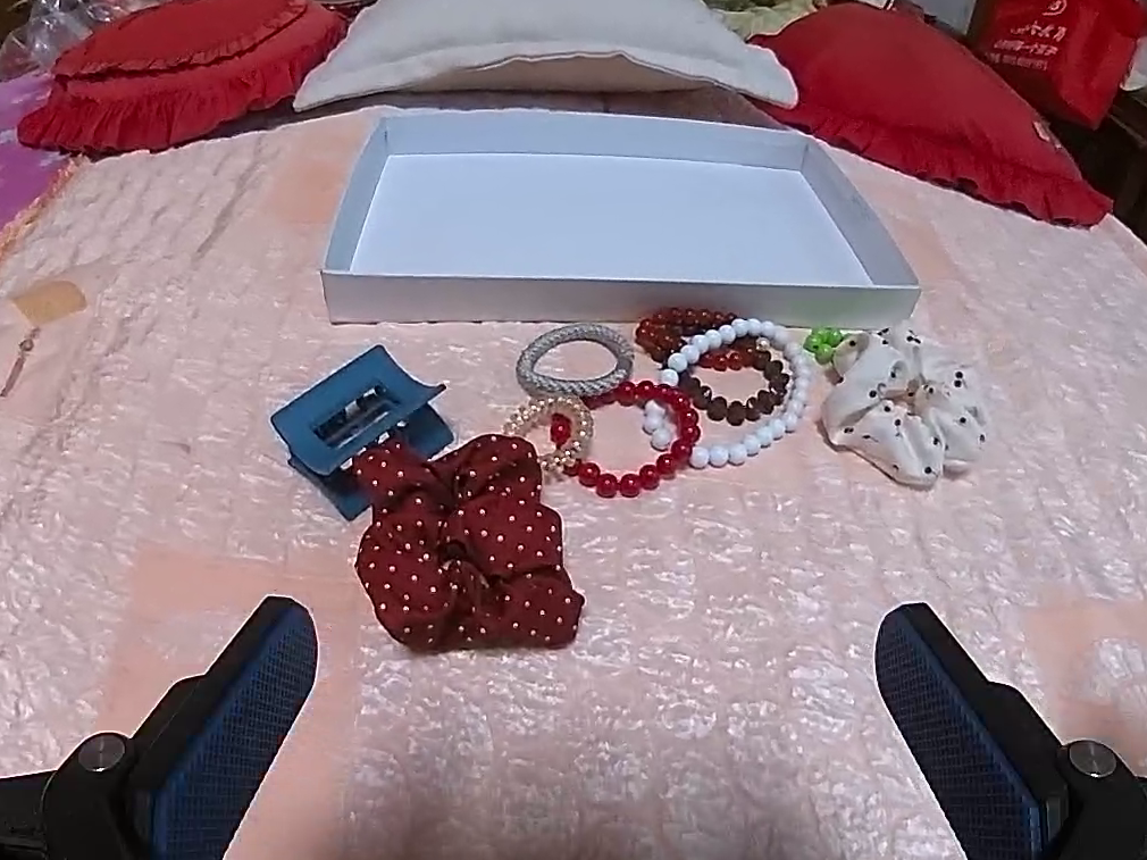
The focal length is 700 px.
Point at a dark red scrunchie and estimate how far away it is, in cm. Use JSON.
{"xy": [462, 565], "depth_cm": 23.9}
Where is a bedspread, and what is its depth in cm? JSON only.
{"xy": [683, 816], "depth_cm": 20.4}
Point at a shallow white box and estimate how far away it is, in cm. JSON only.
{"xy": [468, 216], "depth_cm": 43.0}
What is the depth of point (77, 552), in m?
0.239
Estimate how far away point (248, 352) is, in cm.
33.2
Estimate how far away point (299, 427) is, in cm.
27.3
